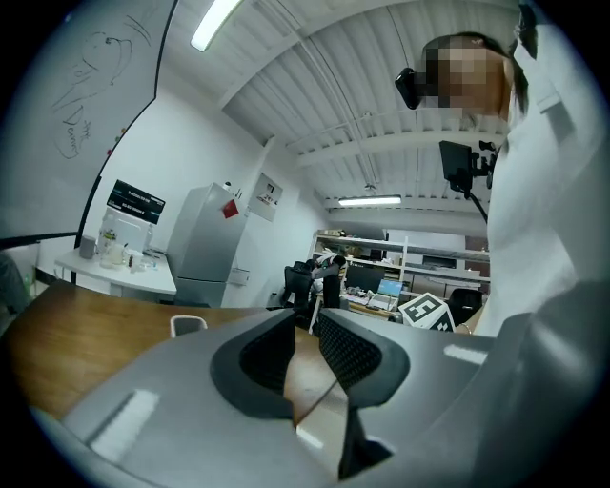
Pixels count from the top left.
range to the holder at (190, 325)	0.30 meters
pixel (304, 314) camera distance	2.16 meters
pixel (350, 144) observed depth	1.85 meters
